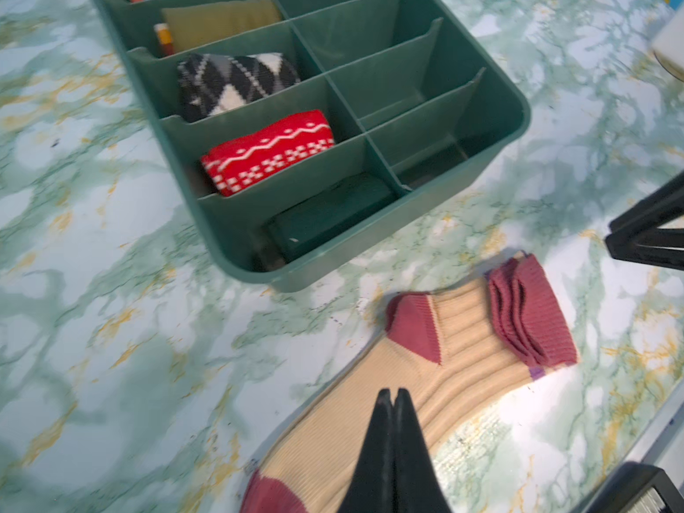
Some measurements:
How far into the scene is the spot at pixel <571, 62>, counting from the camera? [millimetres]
Measured from the camera, the spot at pixel <571, 62> is 319 mm away.
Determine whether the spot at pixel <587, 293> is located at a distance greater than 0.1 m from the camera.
Yes.
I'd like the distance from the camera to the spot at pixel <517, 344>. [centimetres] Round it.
The camera is separated from the spot at pixel <517, 344> by 21 cm.
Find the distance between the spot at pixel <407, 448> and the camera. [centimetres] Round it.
Relative to the camera, the spot at pixel <407, 448> sits at a depth of 7 cm.
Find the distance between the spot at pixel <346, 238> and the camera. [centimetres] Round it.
Relative to the camera, the spot at pixel <346, 238> sits at a depth of 17 cm.
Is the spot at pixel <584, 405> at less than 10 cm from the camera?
No.
